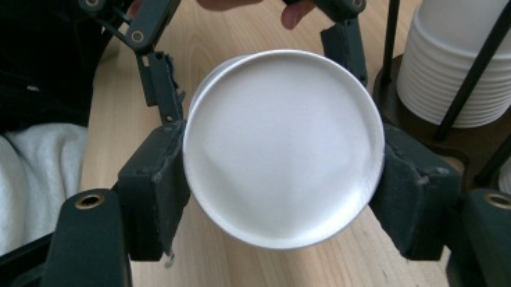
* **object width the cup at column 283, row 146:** 53 mm
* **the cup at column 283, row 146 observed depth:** 82 mm
